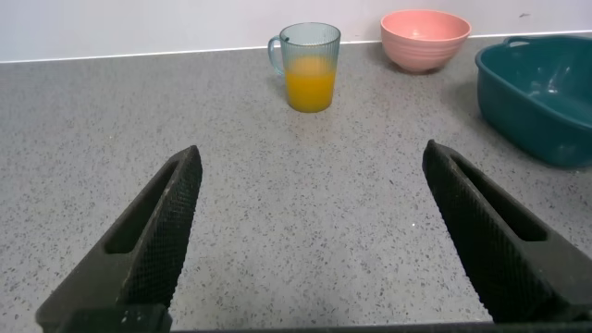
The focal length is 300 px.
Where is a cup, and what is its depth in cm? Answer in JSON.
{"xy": [309, 67], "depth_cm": 40.4}
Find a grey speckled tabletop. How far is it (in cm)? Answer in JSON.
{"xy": [277, 185], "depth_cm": 35.7}
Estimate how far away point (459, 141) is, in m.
0.400
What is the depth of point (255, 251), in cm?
29.6
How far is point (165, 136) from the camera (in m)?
0.435
